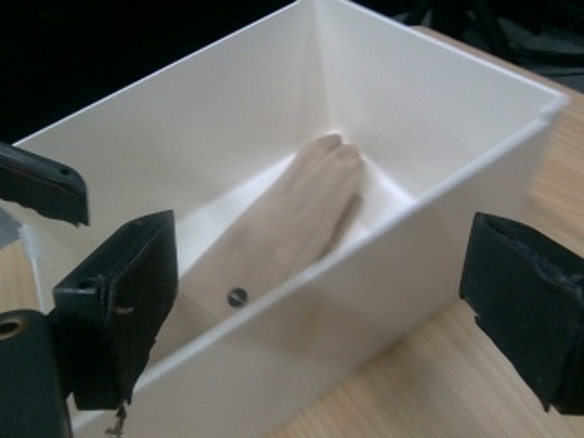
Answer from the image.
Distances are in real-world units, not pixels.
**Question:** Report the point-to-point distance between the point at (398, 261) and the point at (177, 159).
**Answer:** 220 mm

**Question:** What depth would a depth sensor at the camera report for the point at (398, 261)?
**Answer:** 189 mm

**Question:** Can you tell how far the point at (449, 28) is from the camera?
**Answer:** 1193 mm

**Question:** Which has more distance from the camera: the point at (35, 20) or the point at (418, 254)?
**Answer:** the point at (35, 20)

